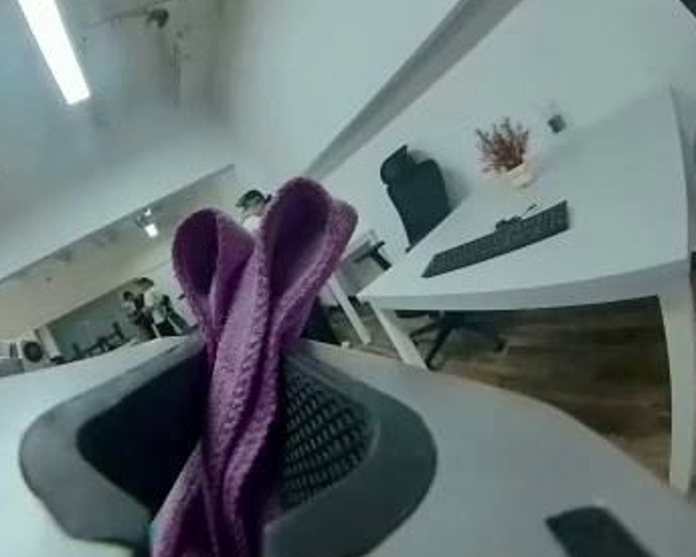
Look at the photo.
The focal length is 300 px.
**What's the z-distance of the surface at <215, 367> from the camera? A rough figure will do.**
That's 4 in.

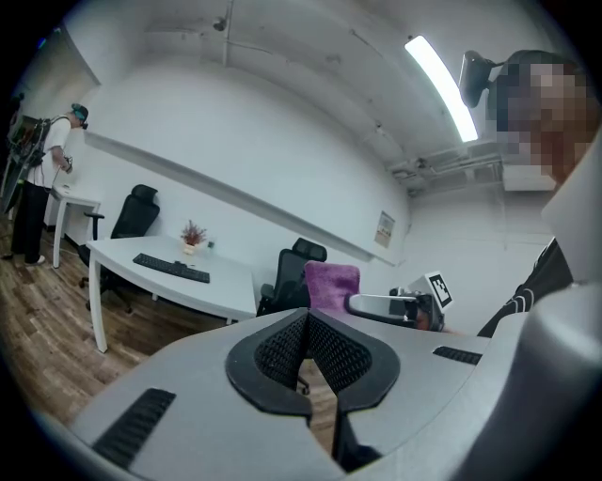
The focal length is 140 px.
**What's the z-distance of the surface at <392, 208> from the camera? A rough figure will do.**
That's 88 in.

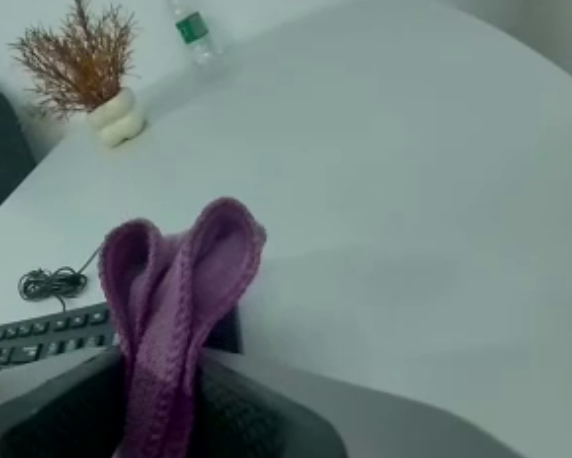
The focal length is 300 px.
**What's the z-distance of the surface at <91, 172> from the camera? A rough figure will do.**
That's 16 in.

